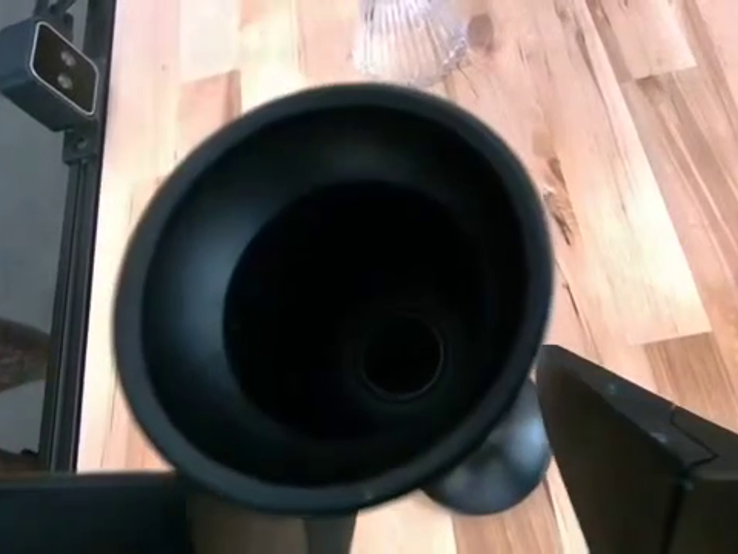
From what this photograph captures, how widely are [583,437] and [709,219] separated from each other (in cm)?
21.2

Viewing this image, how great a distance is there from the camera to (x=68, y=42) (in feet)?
1.090

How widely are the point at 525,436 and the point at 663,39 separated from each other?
237mm

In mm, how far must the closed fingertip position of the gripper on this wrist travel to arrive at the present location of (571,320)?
149

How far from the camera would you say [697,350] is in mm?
217

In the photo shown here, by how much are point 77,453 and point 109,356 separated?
51 millimetres

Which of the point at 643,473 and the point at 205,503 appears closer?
the point at 205,503

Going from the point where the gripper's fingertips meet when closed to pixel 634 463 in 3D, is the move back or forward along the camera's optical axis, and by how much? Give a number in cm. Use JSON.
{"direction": "back", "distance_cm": 4.2}

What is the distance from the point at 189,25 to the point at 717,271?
1.206 feet

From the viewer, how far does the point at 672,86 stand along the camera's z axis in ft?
0.856

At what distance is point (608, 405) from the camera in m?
0.072

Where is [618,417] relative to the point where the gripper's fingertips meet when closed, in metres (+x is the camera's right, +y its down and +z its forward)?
(0.015, 0.001, -0.039)

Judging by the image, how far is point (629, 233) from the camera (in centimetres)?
24.1

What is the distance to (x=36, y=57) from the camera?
309 mm

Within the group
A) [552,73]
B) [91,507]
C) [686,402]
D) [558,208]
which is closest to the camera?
[91,507]

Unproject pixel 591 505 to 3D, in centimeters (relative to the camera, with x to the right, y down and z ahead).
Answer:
(3.6, 3.7, 7.8)

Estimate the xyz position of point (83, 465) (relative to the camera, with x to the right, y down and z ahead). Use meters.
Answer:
(-0.146, 0.097, 0.271)

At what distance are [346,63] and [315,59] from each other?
0.021 meters

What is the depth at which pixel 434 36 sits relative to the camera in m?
0.310

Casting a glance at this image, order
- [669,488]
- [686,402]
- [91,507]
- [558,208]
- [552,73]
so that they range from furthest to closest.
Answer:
[552,73] → [558,208] → [686,402] → [669,488] → [91,507]

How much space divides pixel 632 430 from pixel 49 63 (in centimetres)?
36.9

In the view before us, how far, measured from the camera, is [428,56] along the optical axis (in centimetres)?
30.5

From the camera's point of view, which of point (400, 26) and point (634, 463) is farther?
point (400, 26)

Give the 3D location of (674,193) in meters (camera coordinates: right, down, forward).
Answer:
(0.157, -0.043, 0.242)

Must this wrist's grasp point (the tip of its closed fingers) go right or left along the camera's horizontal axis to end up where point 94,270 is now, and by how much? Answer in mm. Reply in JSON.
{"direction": "left", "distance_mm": 182}

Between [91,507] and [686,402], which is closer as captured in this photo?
[91,507]

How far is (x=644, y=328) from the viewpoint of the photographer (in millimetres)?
225
